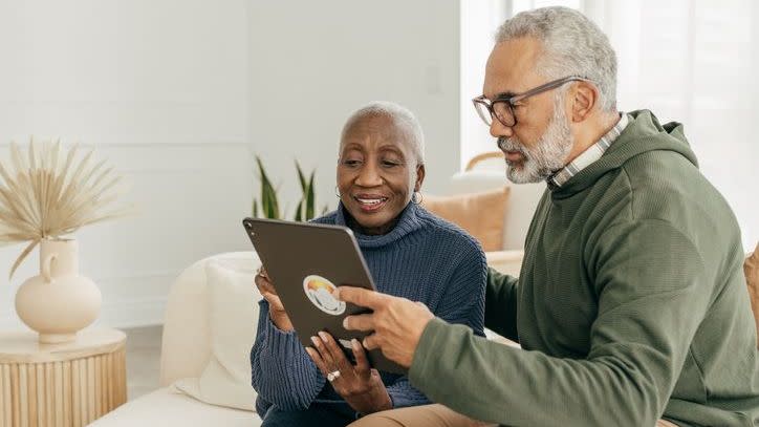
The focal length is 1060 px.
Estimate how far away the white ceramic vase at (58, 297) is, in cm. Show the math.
Edges: (58, 239), (58, 343)
Real size ≈ 27.8 cm
Size in pixels = 343 − 239 = 104 px
Depth = focal length × real size ÷ size in pixels = 1060 × 27.8 ÷ 104 = 283.3 cm
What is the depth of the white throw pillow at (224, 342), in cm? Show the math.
Edges: (223, 255), (217, 406)
Real size ≈ 36.3 cm
Size in pixels = √((223 − 217)² + (406 − 255)²) = 151 px
Depth = focal length × real size ÷ size in pixels = 1060 × 36.3 ÷ 151 = 254.8 cm
